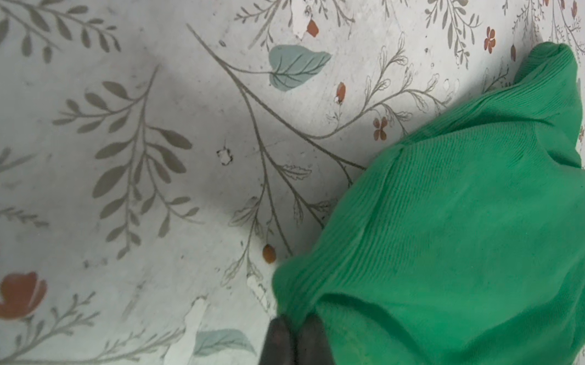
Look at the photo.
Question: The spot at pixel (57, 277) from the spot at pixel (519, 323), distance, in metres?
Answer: Close to 0.279m.

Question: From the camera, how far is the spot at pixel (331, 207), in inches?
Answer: Depth: 6.7in.

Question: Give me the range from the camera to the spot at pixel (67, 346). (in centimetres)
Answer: The camera is 11.4cm from the spot at pixel (67, 346).

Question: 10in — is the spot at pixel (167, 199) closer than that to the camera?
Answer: Yes.

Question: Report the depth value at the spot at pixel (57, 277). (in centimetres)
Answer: It's roughly 10.8cm from the lens.

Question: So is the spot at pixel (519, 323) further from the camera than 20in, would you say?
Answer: No.

